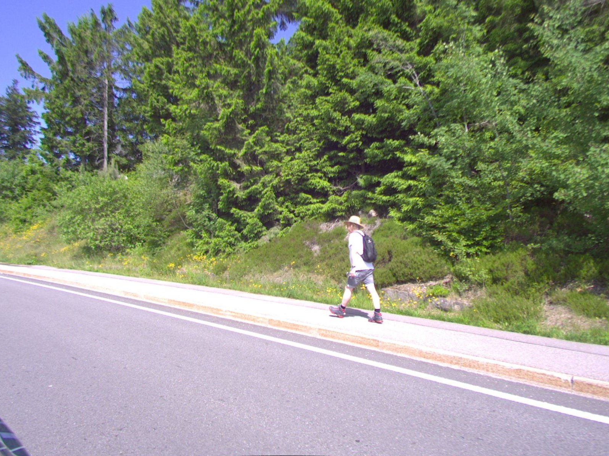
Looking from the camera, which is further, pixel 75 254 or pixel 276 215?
pixel 75 254

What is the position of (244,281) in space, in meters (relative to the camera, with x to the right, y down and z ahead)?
(-1.88, 1.63, 11.84)

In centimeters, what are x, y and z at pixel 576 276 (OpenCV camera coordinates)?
(491, 85, 712)

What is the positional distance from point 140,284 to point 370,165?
29.8 feet

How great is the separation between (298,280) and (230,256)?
12.6 ft

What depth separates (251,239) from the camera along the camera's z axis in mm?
14772

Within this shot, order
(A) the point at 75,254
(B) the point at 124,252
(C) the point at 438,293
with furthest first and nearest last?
(A) the point at 75,254, (B) the point at 124,252, (C) the point at 438,293

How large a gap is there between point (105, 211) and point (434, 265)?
14.4 meters

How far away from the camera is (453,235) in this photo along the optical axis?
29.4ft

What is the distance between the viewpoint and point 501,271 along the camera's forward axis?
7.60m

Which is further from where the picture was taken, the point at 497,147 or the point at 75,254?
the point at 75,254

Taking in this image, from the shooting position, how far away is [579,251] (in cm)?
770

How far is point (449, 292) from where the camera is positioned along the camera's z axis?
790cm

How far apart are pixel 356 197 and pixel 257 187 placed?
361cm

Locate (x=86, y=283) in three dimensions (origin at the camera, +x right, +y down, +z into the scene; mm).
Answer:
(-6470, 1594, 10994)

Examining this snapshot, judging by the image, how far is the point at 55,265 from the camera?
18.5 meters

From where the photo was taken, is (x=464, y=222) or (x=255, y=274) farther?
(x=255, y=274)

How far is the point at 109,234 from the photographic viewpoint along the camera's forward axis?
1985cm

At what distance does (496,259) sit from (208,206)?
10.9m

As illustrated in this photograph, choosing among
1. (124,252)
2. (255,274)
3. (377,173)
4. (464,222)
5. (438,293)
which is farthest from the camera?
(124,252)

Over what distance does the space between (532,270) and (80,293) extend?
34.6ft

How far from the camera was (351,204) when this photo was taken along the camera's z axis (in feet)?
42.6

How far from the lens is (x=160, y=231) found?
19.0 metres
